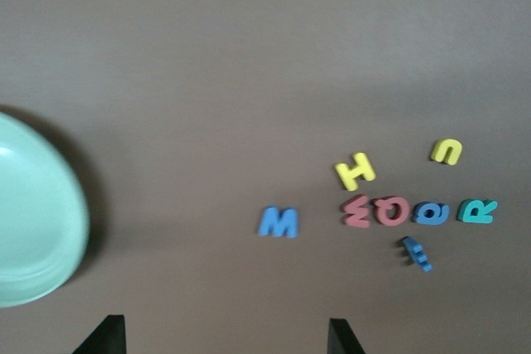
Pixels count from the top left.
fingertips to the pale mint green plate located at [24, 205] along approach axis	0.179m.
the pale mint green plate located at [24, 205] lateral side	Left.
